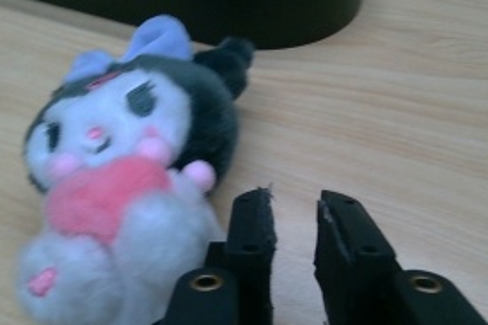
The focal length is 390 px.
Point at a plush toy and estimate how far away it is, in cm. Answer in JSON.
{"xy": [130, 142], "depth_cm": 11.1}
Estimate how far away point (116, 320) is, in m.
0.09
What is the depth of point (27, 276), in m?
0.09
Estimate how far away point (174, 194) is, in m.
0.10
